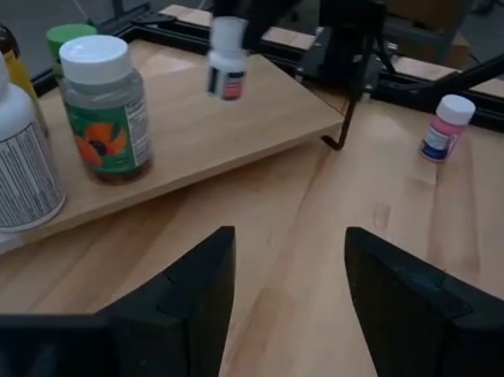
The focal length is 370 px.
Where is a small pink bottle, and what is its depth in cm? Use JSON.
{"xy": [456, 110], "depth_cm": 42.9}
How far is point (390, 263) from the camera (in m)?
0.081
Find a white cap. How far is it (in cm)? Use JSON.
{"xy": [93, 55], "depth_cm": 26.7}
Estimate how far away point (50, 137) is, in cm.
37.6
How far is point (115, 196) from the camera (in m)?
0.325
